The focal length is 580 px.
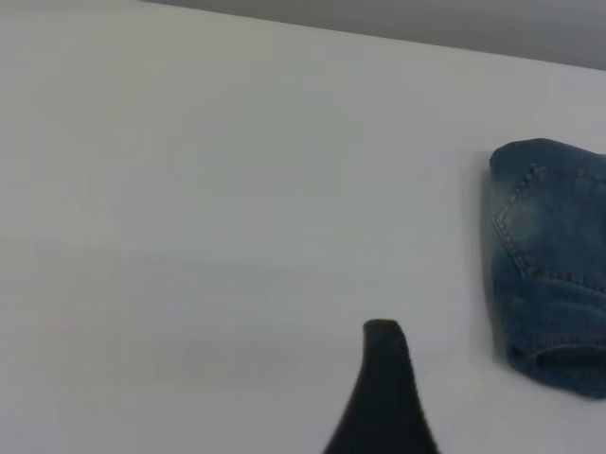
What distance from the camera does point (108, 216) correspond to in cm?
49.1

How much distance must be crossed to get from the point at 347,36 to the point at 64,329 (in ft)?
1.523

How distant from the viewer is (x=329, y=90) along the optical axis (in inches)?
24.81

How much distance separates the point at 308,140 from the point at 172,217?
0.161 meters

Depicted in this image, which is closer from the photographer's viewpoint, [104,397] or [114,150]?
[104,397]

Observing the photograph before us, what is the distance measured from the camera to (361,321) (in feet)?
1.545

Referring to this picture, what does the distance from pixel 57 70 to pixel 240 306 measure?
12.49 inches

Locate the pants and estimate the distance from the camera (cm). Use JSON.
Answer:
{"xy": [554, 266], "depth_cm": 50.8}

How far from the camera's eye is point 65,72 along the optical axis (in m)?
0.581

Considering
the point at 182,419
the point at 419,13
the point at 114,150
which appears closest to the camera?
the point at 182,419

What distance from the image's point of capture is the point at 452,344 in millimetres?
473

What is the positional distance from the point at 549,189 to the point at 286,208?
0.826 ft

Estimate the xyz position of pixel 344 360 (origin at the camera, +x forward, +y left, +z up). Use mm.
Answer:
(448, -27, -98)

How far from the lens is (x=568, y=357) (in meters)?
0.466

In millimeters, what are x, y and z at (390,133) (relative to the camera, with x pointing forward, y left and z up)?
(607, -85, 105)

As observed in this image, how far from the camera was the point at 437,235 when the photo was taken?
535mm

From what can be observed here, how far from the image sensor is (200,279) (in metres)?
0.469
